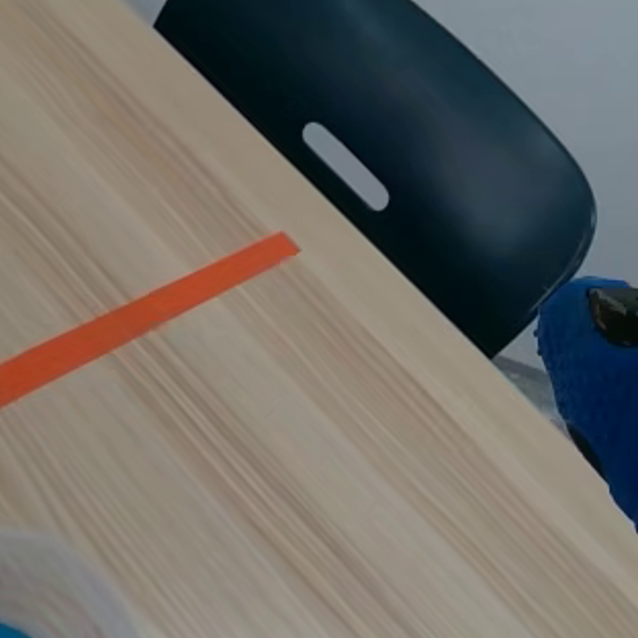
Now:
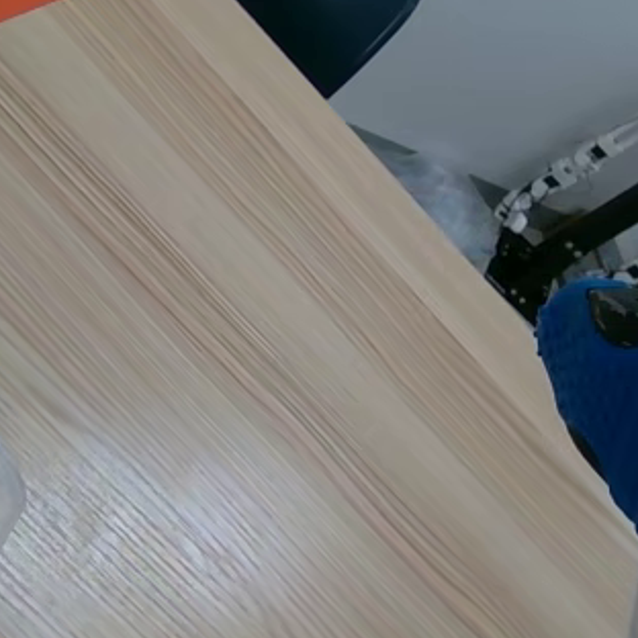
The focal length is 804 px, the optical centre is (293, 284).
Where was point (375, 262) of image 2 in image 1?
[568, 552]
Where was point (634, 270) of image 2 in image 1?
out of view
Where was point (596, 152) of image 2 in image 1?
out of view
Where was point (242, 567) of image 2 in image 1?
out of view
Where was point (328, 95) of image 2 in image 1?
[492, 355]
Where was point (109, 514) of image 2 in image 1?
out of view
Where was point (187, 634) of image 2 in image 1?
out of view
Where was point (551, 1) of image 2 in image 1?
out of view
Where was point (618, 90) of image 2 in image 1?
out of view
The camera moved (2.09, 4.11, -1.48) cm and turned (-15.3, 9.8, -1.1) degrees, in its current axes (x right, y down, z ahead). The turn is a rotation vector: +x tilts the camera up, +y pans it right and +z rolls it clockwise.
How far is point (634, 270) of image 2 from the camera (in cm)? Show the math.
Same point in image 1: out of view, so can't triangulate
Depth by eye ≈ 177.2 cm
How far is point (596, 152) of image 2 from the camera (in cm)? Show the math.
Same point in image 1: out of view, so can't triangulate
Depth by eye ≈ 167.8 cm
